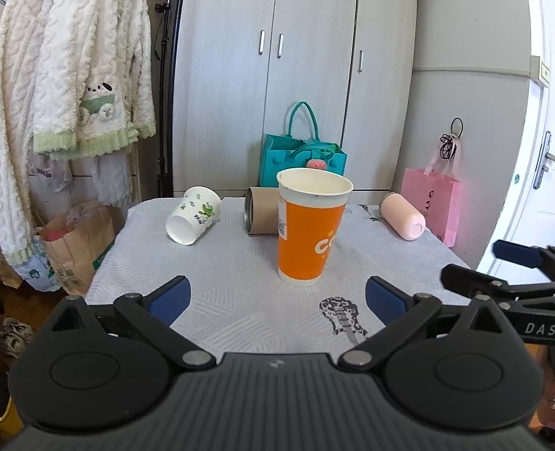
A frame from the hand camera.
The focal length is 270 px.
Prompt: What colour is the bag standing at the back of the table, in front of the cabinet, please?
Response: The bag is teal.

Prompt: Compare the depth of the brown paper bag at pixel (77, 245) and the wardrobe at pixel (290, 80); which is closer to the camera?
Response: brown paper bag

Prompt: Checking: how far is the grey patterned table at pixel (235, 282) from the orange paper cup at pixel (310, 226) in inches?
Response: 4.7

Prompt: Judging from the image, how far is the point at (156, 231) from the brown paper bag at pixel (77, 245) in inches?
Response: 25.3

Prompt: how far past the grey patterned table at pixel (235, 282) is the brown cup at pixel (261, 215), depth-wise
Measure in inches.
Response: 2.7

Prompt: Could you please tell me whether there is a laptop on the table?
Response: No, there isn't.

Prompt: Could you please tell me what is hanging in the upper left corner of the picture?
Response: A fluffy, light-coloured blanket or garment

